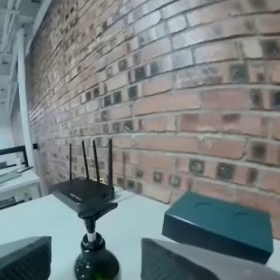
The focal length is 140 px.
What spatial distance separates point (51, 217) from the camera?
326mm

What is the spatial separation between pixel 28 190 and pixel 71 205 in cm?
54.7

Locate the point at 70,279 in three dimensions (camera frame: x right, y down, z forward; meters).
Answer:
(-0.109, 0.254, 0.146)

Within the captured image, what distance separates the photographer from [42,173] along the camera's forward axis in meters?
1.512

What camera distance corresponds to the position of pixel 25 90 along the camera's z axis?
122.0cm

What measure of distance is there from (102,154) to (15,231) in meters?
0.495

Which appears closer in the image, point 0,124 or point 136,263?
point 136,263

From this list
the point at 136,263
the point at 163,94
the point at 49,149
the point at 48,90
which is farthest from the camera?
the point at 49,149

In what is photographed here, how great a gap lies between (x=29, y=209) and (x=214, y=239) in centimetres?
56.8

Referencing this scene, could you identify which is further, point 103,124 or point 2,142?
point 2,142

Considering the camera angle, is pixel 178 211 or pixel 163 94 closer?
pixel 178 211

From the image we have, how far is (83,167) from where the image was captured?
779 mm

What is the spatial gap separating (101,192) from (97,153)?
0.911 ft

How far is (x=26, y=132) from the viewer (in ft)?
4.045

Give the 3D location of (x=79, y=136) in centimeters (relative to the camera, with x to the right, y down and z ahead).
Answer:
(-35.6, -3.2, 77.3)

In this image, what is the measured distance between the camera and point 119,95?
558mm

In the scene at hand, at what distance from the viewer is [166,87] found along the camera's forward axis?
1.450 feet

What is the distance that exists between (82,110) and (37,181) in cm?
55.3

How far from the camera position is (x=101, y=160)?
0.664m

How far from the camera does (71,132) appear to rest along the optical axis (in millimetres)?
838

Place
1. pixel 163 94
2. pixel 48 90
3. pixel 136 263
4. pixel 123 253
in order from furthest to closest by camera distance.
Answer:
pixel 48 90 > pixel 163 94 > pixel 123 253 > pixel 136 263

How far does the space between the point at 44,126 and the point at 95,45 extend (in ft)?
3.277

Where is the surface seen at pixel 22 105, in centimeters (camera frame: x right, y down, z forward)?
(-128.8, -47.8, 121.0)
